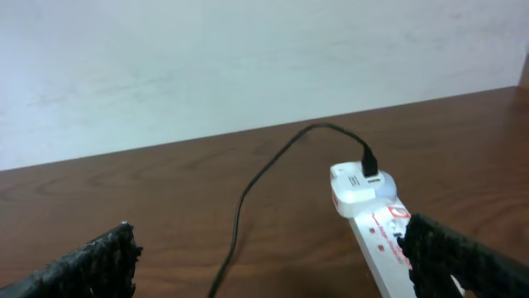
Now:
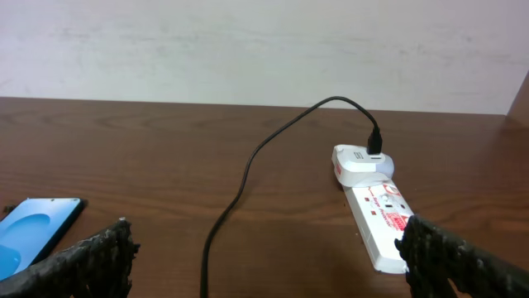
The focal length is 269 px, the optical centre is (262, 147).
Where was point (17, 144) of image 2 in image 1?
[12, 224]
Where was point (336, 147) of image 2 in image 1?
[333, 169]
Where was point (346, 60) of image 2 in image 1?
[330, 65]
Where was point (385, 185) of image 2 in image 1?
[391, 207]
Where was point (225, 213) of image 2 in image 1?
[221, 271]
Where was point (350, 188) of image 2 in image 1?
[351, 218]
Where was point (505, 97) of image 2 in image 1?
[512, 67]
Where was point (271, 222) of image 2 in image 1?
[271, 274]
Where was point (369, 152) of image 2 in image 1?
[365, 174]
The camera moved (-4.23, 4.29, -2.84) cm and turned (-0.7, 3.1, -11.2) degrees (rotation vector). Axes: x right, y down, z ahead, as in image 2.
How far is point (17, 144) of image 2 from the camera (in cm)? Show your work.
Match in image 1: (12, 224)
Lens distortion: small
Without the rotation = (12, 224) rotated by (0.7, -3.1, 11.2) degrees = (-27, 171)
Shift in x = -27 − 17 = -44 px
Pixels from centre = -27 − 262 = -289 px
Depth = (focal length × move right − pixels from centre × move ahead) ÷ shift = (269 × (-4.23) − (-289) × (-2.84)) ÷ (-44) = (-1137.87 − 820.76) ÷ (-44) = -1958.63 ÷ (-44) = 44.5 cm
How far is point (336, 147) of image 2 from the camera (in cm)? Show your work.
Match in image 1: (333, 169)
Lens distortion: small
Without the rotation = (333, 169) rotated by (0.7, -3.1, 11.2) degrees = (312, 177)
Shift in y = 177 − 147 = 30 px
Pixels from centre = 177 − 147 = 30 px
Depth = (focal length × move down − pixels from centre × move ahead) ÷ shift = (269 × 4.29 − 30 × (-2.84)) ÷ 30 = (1154.01 − (-85.2)) ÷ 30 = 1239.21 ÷ 30 = 41.3 cm
